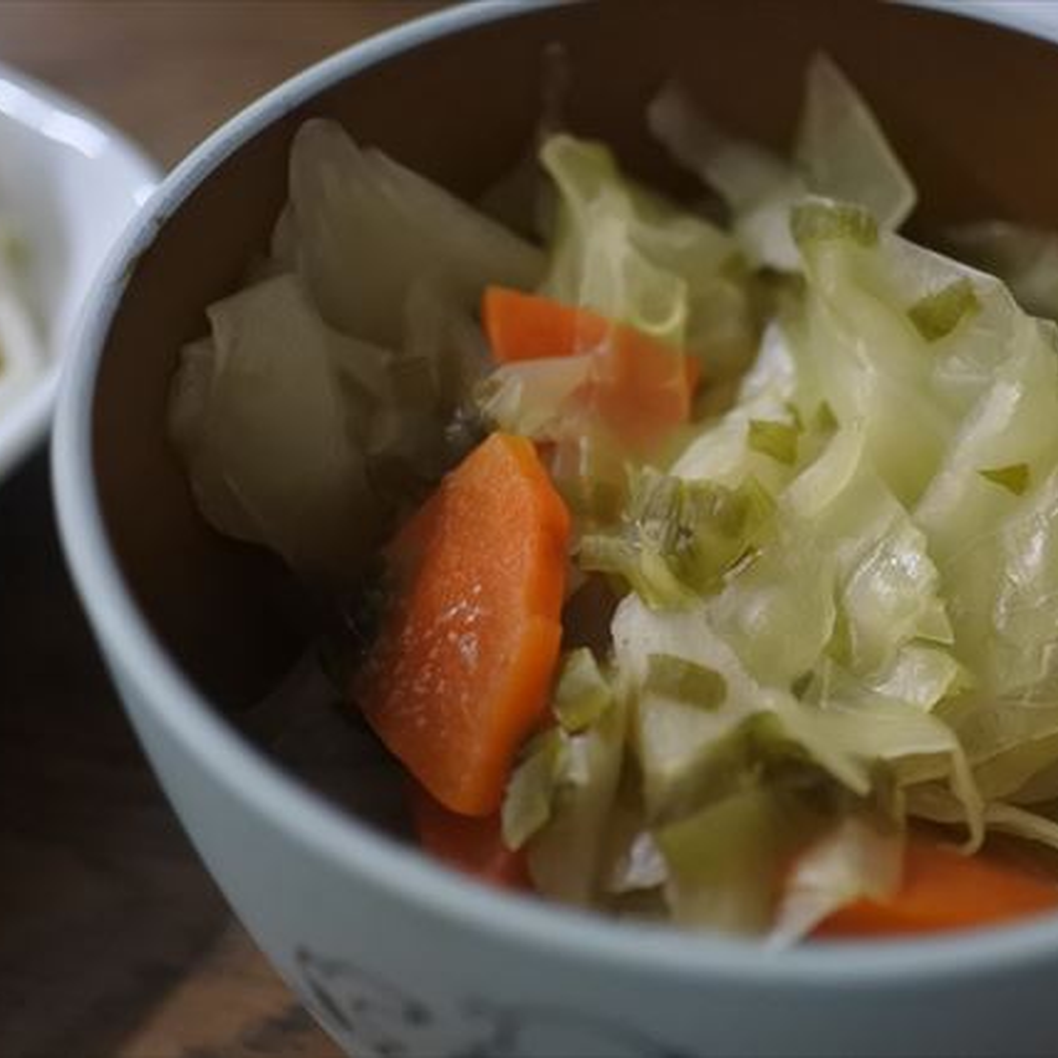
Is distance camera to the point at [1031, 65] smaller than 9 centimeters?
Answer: no
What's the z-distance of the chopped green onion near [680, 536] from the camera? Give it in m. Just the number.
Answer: 0.204
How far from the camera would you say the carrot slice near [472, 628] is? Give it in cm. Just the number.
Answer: 20.1
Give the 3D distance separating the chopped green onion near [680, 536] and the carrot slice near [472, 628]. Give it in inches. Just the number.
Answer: 0.6
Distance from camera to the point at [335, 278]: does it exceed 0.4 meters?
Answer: no
